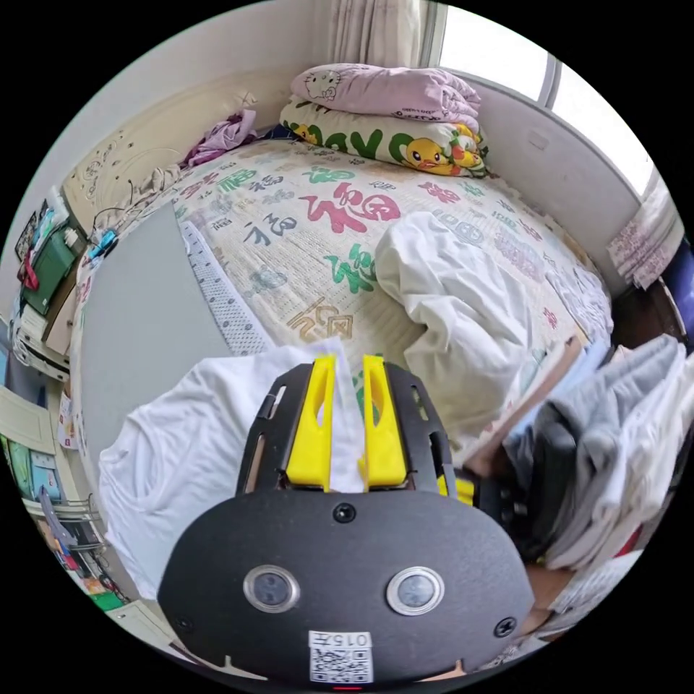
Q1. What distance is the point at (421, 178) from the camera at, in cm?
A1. Approximately 50.6 centimeters

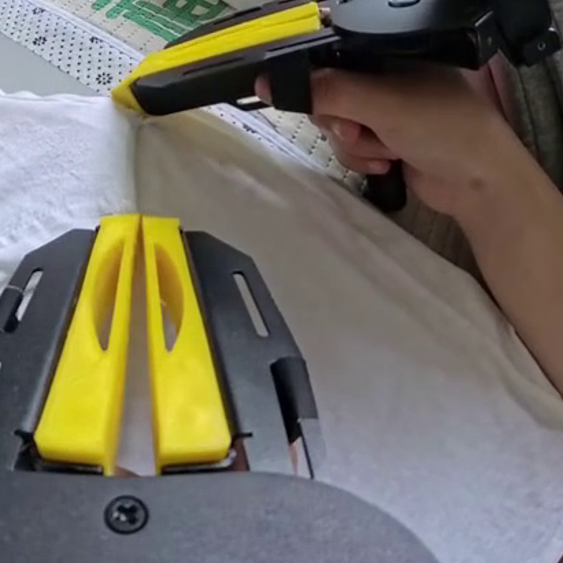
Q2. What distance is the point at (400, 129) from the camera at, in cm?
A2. Approximately 14.7 centimeters

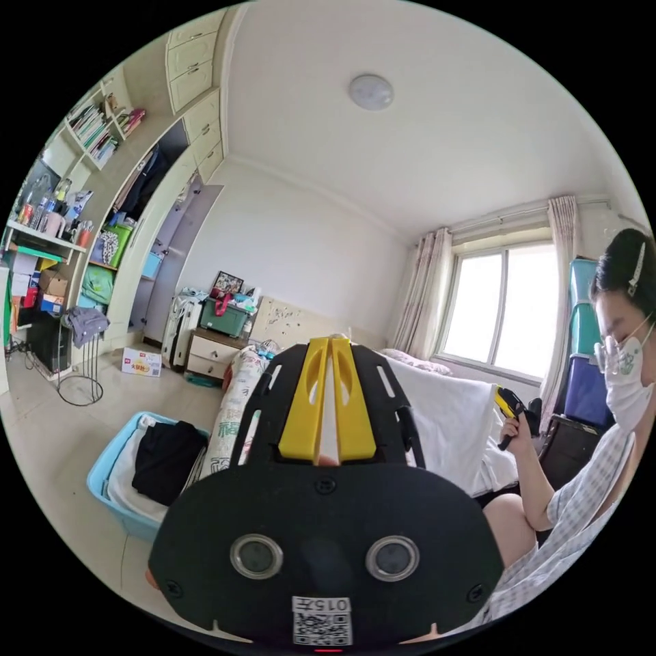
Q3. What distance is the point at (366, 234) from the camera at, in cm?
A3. Approximately 274.5 centimeters

